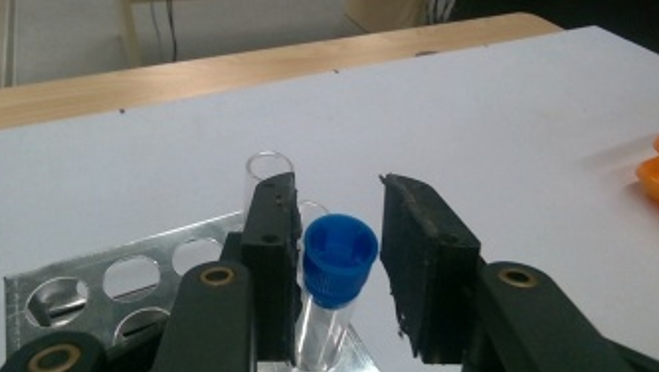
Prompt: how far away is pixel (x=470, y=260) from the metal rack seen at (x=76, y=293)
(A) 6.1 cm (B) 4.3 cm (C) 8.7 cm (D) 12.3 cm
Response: (D) 12.3 cm

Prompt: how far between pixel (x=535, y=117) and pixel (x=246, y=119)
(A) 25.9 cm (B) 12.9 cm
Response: (A) 25.9 cm

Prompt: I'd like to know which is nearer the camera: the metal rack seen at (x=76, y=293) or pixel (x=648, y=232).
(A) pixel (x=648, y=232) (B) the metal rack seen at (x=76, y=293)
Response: (B) the metal rack seen at (x=76, y=293)

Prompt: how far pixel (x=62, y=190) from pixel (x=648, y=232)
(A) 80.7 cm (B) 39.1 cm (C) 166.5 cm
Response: (B) 39.1 cm

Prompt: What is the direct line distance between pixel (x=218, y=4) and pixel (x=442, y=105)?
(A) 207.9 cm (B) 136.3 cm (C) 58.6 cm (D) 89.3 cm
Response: (A) 207.9 cm

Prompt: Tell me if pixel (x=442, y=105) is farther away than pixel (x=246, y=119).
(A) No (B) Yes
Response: (B) Yes

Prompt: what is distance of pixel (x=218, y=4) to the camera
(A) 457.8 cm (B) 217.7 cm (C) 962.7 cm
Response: (B) 217.7 cm

